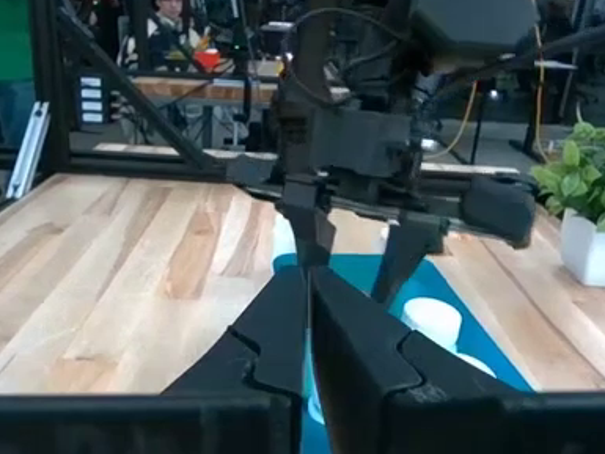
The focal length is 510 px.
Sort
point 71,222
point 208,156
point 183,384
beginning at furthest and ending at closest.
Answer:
point 208,156, point 71,222, point 183,384

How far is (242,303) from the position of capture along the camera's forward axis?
1.501 feet

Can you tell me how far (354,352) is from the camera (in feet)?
0.233

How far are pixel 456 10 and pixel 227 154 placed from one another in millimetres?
645

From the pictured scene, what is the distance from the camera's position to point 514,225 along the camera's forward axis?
0.280 m

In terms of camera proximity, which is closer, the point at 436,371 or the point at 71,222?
the point at 436,371

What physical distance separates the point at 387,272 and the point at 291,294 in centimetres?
22.5

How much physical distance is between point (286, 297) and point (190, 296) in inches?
15.31

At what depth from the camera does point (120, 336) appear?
397mm

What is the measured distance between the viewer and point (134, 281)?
47.5 centimetres

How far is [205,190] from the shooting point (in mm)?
729

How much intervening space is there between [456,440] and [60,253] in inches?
21.15

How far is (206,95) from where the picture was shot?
160.7 cm

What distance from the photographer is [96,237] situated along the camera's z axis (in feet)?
1.822

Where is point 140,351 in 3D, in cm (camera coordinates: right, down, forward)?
(-12.3, 9.4, 38.3)

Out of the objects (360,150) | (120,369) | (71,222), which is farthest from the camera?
(71,222)

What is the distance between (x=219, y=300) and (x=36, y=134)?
43.2 cm

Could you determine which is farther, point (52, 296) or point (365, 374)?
point (52, 296)

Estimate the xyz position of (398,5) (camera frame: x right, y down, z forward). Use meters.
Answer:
(0.050, -0.117, 0.269)

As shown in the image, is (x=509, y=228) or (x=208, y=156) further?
(x=208, y=156)

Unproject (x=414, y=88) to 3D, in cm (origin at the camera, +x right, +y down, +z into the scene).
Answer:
(6.5, -8.1, 30.1)

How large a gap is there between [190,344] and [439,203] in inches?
8.51

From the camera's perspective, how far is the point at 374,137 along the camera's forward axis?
0.851 feet
